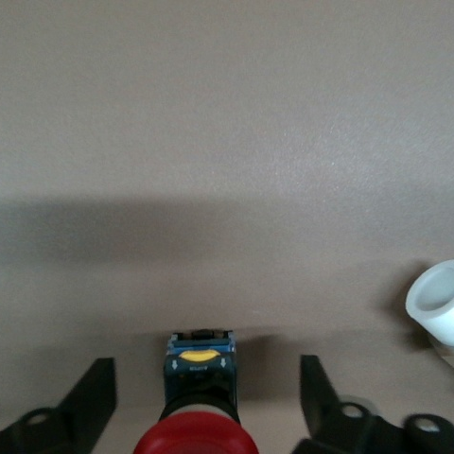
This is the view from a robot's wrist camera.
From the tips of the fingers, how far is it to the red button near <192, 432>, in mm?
approx 57 millimeters
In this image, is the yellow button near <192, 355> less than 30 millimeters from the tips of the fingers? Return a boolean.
true
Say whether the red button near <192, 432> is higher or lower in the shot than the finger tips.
lower
